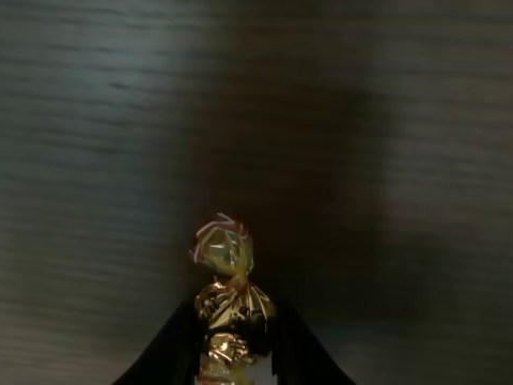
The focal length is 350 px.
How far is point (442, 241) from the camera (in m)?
0.089
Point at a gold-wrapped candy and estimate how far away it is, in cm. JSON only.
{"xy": [236, 309], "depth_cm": 8.4}
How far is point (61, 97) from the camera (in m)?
0.082
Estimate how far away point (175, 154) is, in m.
0.085
